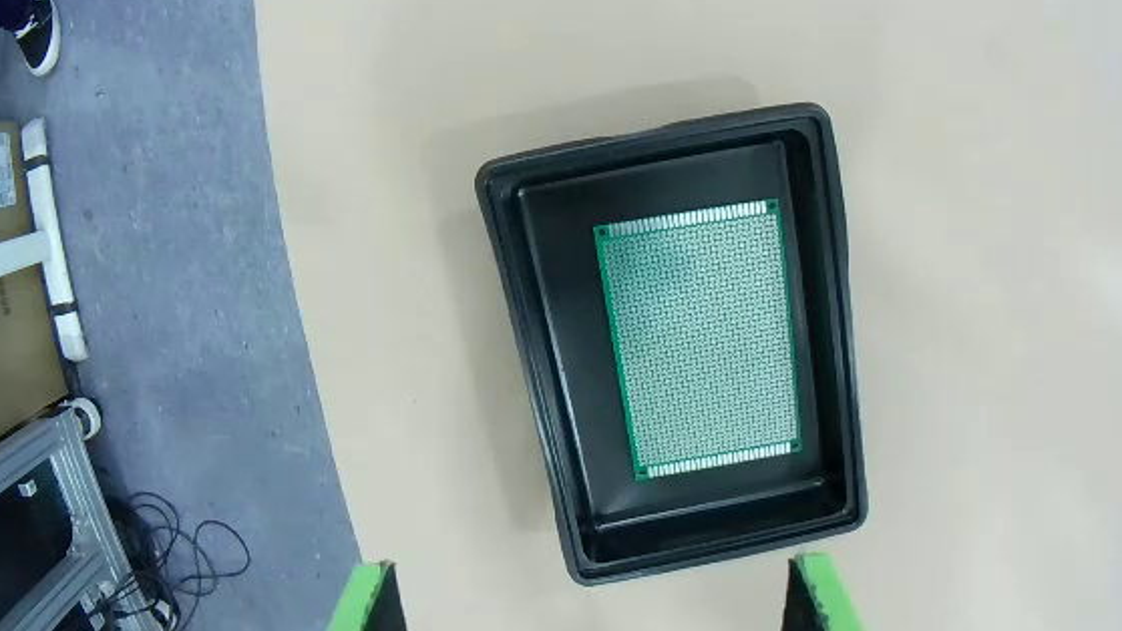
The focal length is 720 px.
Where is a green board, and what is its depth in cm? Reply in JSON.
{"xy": [694, 280], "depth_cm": 30.5}
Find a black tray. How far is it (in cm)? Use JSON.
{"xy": [622, 523], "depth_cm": 33.7}
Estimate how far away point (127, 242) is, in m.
1.13
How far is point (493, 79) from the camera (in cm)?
28.0
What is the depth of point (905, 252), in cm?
30.5
